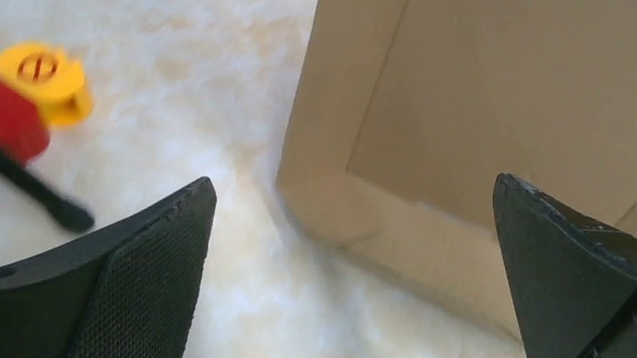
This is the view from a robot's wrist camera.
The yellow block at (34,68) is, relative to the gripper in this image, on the left.
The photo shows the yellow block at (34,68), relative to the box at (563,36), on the left.
